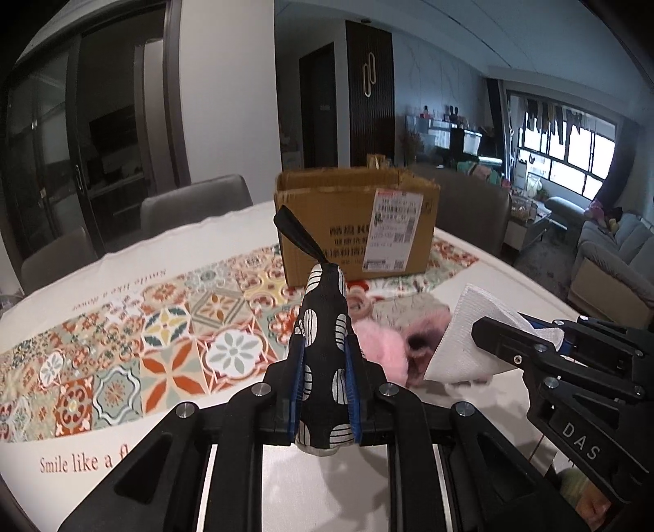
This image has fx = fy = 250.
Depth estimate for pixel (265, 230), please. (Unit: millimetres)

577 mm

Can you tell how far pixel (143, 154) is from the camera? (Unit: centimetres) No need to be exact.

117 cm

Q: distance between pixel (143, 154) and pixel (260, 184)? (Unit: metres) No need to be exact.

0.86 m

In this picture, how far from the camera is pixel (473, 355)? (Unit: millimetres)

133 mm

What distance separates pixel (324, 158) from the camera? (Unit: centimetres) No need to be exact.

307 cm

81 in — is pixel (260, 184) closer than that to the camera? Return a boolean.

true

